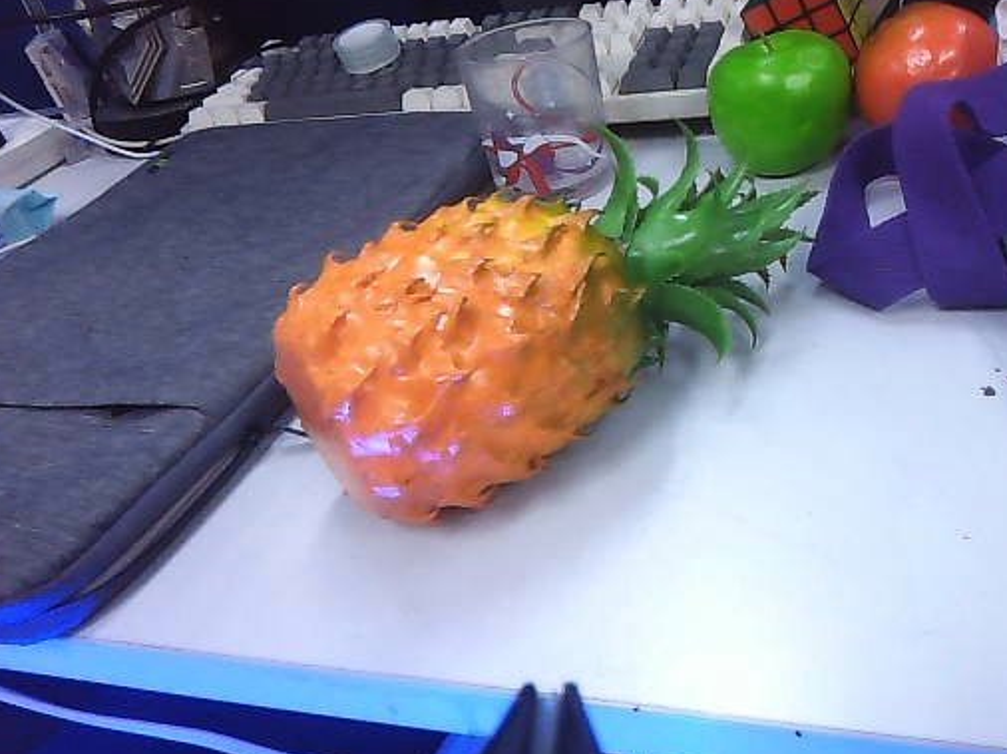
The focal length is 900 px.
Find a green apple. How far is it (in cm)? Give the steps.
Location: (783, 98)
Opposite edges: (780, 30), (780, 176)
Span in pixels = 176 - 30 = 146 px
Physical span: about 7.9 cm
Depth = focal length * physical span / span in pixels = 900 * 7.9 / 146 = 48.7 cm
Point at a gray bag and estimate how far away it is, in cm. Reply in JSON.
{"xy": [144, 333], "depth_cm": 44.9}
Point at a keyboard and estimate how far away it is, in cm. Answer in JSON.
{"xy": [432, 66], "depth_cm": 66.6}
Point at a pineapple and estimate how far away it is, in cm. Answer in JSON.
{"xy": [470, 355], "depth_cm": 29.1}
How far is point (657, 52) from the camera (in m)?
0.604
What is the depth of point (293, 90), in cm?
69.3
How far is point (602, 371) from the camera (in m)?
0.320
